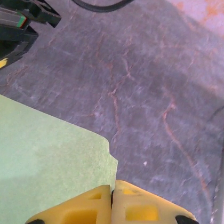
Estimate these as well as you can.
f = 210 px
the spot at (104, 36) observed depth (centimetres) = 29.1
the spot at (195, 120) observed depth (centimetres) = 25.9
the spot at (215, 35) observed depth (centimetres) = 48.7
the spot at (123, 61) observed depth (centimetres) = 27.3
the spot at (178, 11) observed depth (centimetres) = 48.4
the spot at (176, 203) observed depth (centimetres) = 17.7
